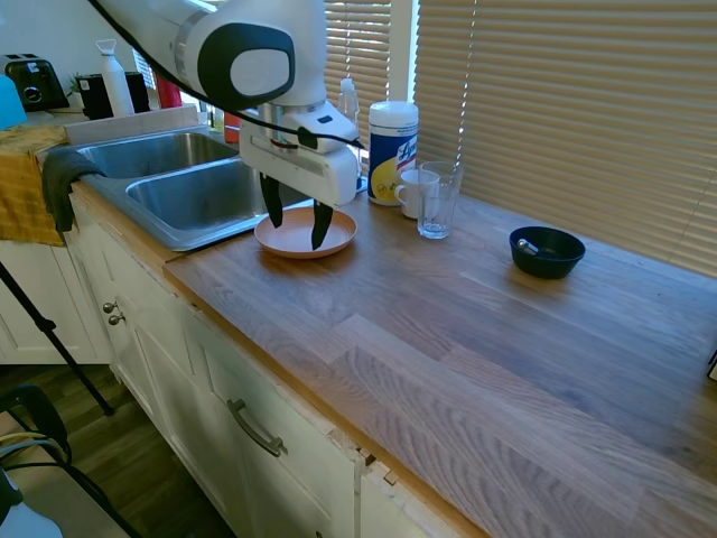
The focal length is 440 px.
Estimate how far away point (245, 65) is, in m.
0.437
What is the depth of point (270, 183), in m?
0.660
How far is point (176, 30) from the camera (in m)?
0.449
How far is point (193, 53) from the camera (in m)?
0.430
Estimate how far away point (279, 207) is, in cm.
69.5
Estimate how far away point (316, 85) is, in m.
0.527
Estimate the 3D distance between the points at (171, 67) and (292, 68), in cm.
12.8
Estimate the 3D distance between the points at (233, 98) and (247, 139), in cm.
18.7
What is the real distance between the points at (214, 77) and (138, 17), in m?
0.122
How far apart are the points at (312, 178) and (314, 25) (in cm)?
18.0
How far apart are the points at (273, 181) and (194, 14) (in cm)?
25.0
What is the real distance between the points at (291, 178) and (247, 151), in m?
0.092
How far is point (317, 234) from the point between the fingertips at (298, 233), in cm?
5.9
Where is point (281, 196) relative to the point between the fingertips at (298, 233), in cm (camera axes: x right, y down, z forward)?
-2.5, -5.7, -0.9
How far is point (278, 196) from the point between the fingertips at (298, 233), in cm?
6.5
